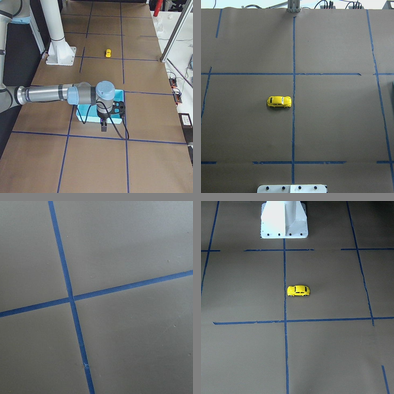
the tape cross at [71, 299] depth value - 37.1 centimetres.
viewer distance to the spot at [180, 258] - 38.3 centimetres.
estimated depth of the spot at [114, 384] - 36.8 centimetres.
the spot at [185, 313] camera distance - 38.0 centimetres.
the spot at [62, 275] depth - 37.1 centimetres.
